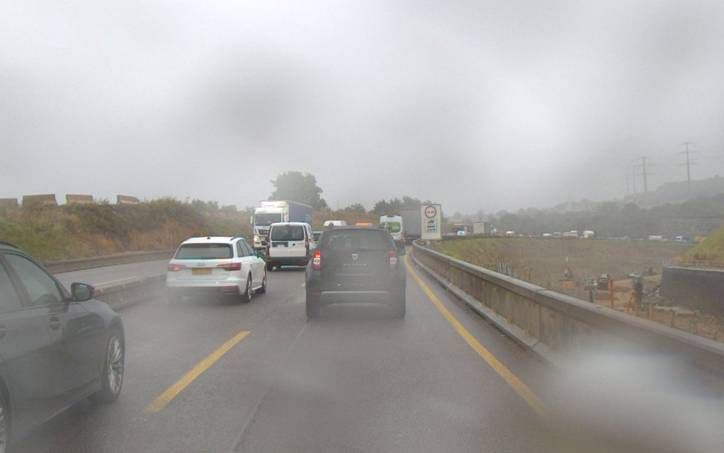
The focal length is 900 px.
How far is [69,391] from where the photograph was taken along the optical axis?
6.72m

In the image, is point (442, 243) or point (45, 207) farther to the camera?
point (45, 207)

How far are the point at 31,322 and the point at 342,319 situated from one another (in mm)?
9669

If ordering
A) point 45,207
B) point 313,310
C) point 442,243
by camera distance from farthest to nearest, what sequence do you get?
point 45,207 > point 442,243 > point 313,310

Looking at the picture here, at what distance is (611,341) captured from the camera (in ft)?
24.1

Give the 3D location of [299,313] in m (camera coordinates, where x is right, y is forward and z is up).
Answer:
(-1.10, 15.74, -1.46)

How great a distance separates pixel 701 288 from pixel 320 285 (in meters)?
9.06

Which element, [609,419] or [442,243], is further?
[442,243]

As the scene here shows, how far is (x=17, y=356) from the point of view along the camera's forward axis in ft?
18.2

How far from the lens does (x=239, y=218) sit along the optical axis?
603 inches

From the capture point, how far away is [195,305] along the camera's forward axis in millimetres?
18757

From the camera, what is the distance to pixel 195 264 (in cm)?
1883

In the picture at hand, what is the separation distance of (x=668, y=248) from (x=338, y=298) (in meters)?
8.87

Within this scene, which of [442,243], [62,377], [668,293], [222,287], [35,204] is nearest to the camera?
[62,377]

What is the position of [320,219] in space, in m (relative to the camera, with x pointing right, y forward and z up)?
(-0.71, 15.36, 0.11)

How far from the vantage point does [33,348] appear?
5972mm

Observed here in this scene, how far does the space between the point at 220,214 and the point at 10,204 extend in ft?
162

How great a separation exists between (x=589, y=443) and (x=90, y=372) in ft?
13.0

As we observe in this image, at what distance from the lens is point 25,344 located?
5.74 meters

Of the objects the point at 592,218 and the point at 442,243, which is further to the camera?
the point at 442,243

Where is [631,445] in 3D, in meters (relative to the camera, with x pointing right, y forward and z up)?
(2.06, 6.83, -1.60)

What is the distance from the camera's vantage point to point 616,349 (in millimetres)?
7411

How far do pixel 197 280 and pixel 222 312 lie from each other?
804 mm
